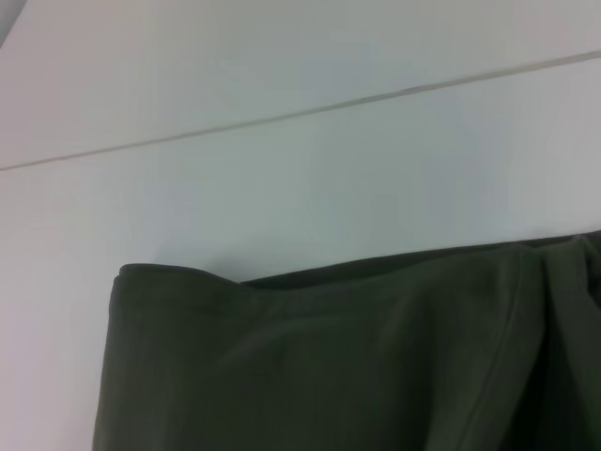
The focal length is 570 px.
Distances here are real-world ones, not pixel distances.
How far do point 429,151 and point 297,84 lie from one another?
130 mm

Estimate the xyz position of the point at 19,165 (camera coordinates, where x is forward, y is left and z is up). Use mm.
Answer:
(564, 282, 60)

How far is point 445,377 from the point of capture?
0.700 feet

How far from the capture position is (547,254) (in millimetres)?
223

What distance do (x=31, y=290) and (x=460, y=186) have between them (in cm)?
33.6

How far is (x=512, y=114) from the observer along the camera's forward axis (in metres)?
0.290

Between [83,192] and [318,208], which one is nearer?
[318,208]

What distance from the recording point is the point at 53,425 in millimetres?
356

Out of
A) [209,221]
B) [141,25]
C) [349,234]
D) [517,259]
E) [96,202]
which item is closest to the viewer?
[517,259]

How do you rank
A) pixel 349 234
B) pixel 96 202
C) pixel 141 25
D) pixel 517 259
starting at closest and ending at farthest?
pixel 517 259
pixel 349 234
pixel 96 202
pixel 141 25

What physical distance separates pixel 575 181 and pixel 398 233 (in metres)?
0.084

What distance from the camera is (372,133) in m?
0.335

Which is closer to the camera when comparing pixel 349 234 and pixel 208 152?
pixel 349 234

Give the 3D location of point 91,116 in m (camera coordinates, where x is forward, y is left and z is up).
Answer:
(0.534, 0.200, 0.102)

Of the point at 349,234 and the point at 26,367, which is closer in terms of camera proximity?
the point at 349,234

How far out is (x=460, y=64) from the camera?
32.4 centimetres

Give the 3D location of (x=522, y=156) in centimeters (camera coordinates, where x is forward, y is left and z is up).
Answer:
(27.5, -10.4, 3.4)

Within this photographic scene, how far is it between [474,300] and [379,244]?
77 millimetres

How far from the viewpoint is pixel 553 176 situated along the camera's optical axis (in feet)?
0.860

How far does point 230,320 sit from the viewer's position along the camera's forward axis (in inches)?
10.54

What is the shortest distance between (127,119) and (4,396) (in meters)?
0.239

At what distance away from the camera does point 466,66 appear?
32.2 centimetres

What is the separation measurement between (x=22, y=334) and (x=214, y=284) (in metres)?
0.219
